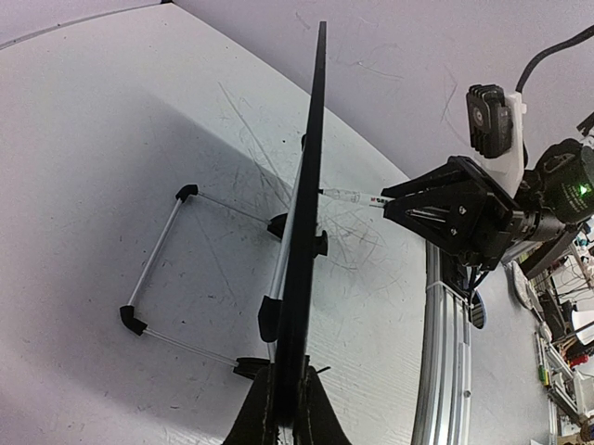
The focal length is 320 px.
To grasp the white marker, the jaws have to slide right.
Along the camera's viewing axis, the white marker is 24.6 cm out.
